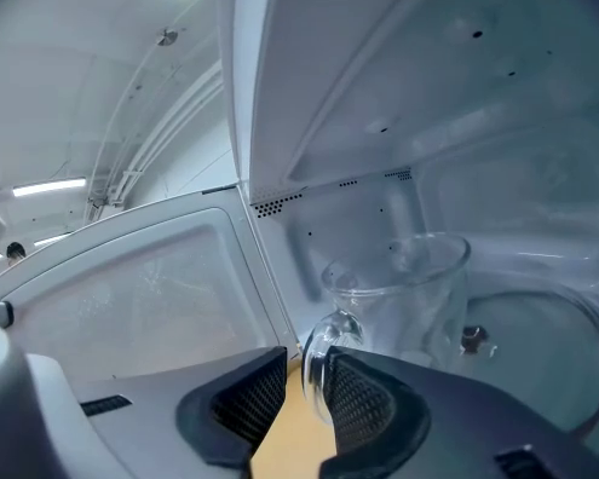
Depth to the surface at (283, 322), please. Answer in centimetres. Leave out the unit.

22.0

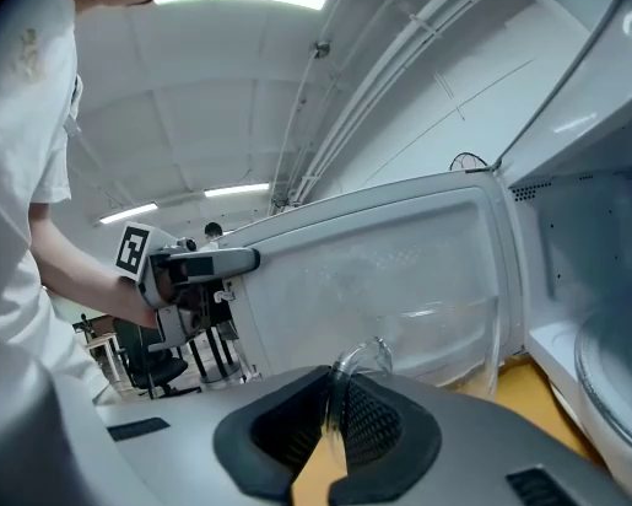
Depth to the surface at (167, 317), please. Answer in centimetres. Leave out the unit.

18.4

